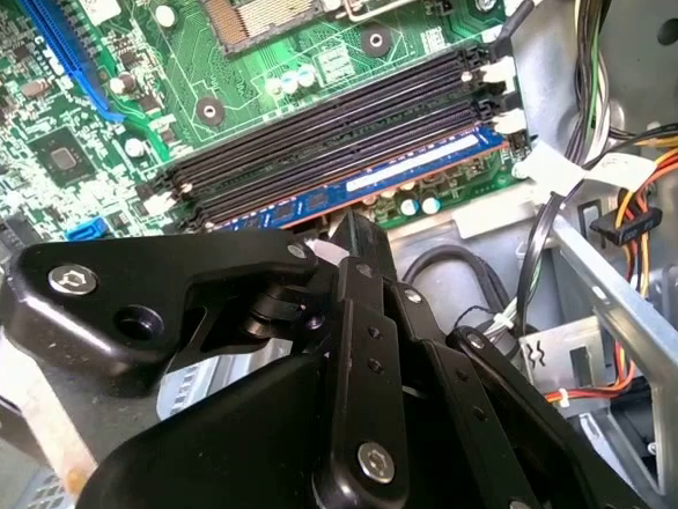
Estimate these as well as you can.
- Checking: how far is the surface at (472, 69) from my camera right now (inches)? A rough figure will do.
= 7
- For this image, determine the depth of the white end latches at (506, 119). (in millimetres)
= 180
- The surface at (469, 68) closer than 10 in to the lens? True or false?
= True.
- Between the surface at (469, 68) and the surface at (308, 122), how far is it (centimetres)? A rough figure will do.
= 7
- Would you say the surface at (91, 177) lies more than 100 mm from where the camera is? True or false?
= True.
